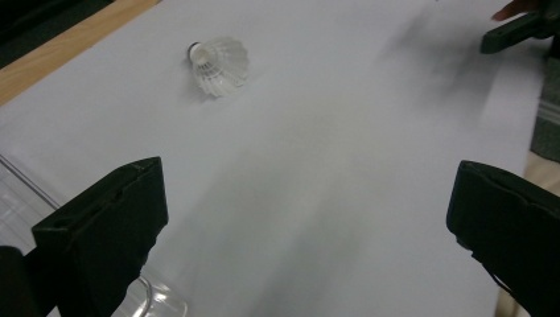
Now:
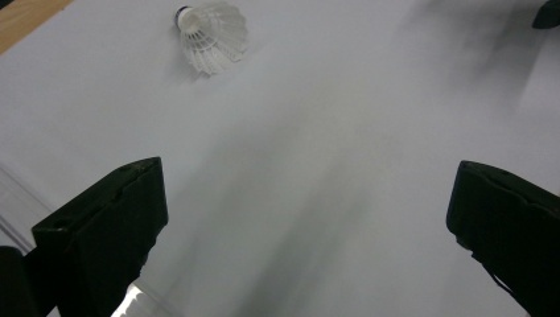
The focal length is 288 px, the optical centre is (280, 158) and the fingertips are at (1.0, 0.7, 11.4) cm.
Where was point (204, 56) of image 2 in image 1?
[211, 82]
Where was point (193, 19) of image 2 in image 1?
[202, 52]
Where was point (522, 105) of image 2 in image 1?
[484, 119]
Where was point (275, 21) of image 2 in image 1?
[272, 54]
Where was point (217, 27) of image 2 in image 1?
[223, 58]
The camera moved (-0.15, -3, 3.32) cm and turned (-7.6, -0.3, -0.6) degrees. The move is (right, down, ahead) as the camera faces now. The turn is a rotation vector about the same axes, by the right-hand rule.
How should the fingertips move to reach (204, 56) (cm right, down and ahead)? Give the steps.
Match in image 1: (211, 82)
Lens distortion: small
With the camera's turn undone = (211, 82) rotated by (7.6, 0.3, 0.6) degrees = (211, 39)
Disparity in y = 39 - 56 = -17 px
Pixels from centre = 39 - 158 = -119 px
Depth = (focal length * move down - pixels from centre * move ahead) / disparity = (288 * (-3) - (-119) * 3.32) / (-17) = (-864 - (-395.08)) / (-17) = -468.92 / (-17) = 27.6 cm
Right of the camera = (x - centre x) * depth / focal length = (204 - 280) * 27.6 / 288 = -7.3 cm
Down from the camera = (y - centre y) * depth / focal length = (56 - 158) * 27.6 / 288 = -9.8 cm
From the fingertips = (right, down, depth) - fingertips = (-7.3, -9.8, 27.6) - (1.0, 0.7, 11.4) = (-8.3, -10.5, 16.2) cm
Between the fingers? no
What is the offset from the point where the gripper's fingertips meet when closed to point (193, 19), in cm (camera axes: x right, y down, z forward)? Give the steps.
Match in image 1: (202, 52)
Lens distortion: small, but the parallax is too slight for a reliable depth
Estimated depth ≈ 28.2 cm
Right of the camera ≈ -8.6 cm
Down from the camera ≈ -13.8 cm
From the fingertips = (right, down, depth) - fingertips = (-8.6, -13.8, 28.2) - (1.0, 0.7, 11.4) = (-9.6, -14.5, 16.8) cm
Between the fingers? no
